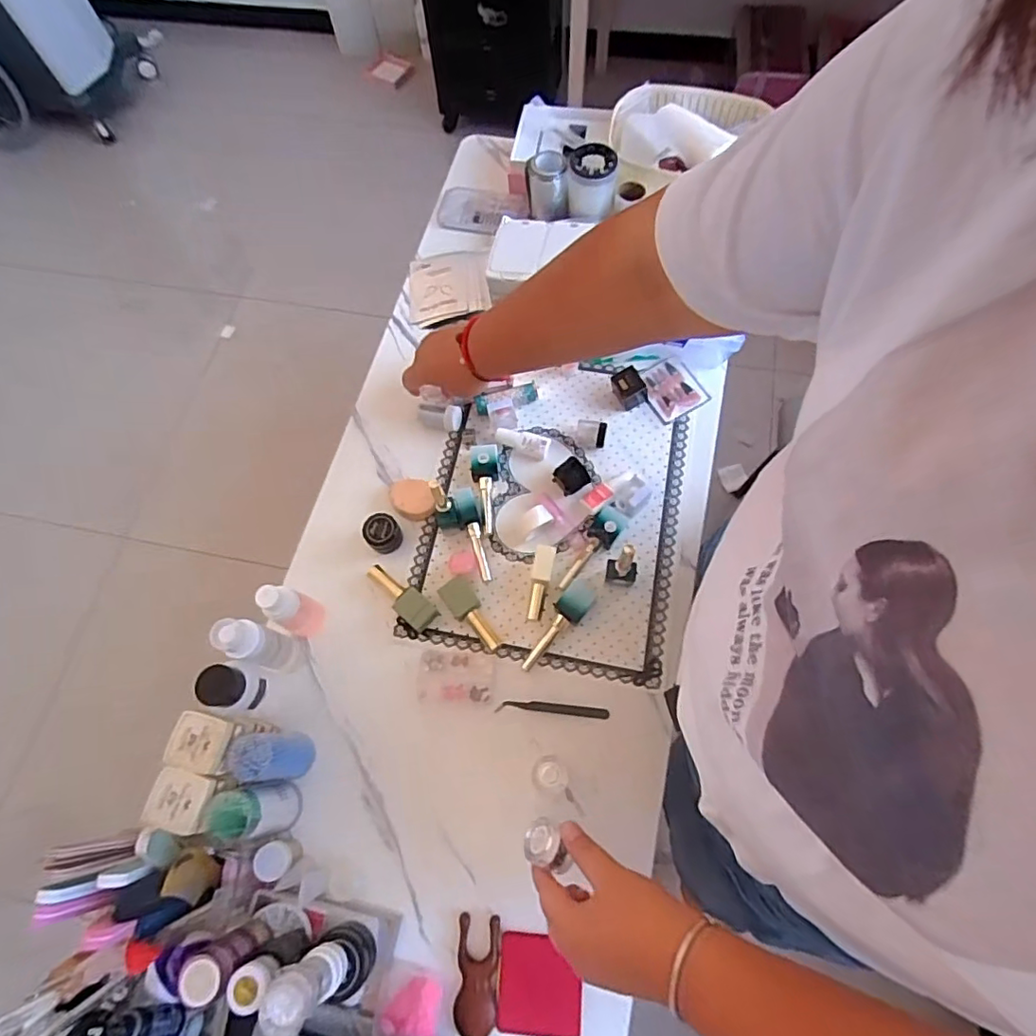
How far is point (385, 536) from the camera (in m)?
0.652
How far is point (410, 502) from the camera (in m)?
0.676
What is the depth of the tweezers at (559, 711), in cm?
60.2
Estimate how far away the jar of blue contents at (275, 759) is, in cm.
56.0
